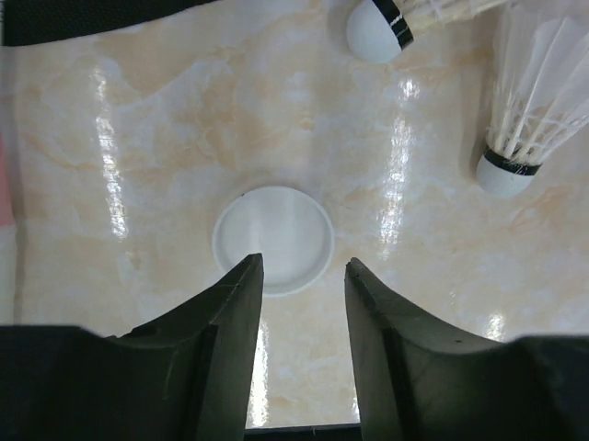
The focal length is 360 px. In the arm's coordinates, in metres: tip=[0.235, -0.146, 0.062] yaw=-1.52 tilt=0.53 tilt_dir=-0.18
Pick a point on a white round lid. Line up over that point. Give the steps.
White round lid: at (279, 222)
Spot straight below the gripper: (290, 222)
Error right in the picture ≈ -0.006 m
Error up in the picture ≈ 0.000 m
Picture right, in the arm's axes = (cos(yaw), sin(yaw)) = (cos(-1.52), sin(-1.52)) = (0.051, -0.999)
Picture up, in the arm's axes = (-sin(yaw), cos(yaw)) = (0.999, 0.051)
Move = error right * picture right + error up * picture up = -0.006 * (0.051, -0.999) + 0.000 * (0.999, 0.051) = (0.000, 0.006) m
Goal = tip + move = (0.235, -0.146) + (0.000, 0.006) = (0.235, -0.140) m
Length of the move = sqrt(0.000^2 + 0.006^2) = 0.006 m
Lined up to begin with (within 0.02 m)? 0.006 < 0.02, so yes
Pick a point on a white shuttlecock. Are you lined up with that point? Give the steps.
White shuttlecock: at (540, 96)
Spot straight below the gripper: (290, 222)
Error right in the picture ≈ 0.101 m
Error up in the picture ≈ 0.066 m
Picture right, in the arm's axes = (cos(yaw), sin(yaw)) = (cos(-1.52), sin(-1.52)) = (0.051, -0.999)
Picture up, in the arm's axes = (-sin(yaw), cos(yaw)) = (0.999, 0.051)
Move = error right * picture right + error up * picture up = 0.101 * (0.051, -0.999) + 0.066 * (0.999, 0.051) = (0.071, -0.098) m
Goal = tip + move = (0.235, -0.146) + (0.071, -0.098) = (0.306, -0.244) m
Length of the move = sqrt(0.071^2 + (-0.098)^2) = 0.121 m
Lined up (within 0.02 m)? 0.121 >= 0.02, so no
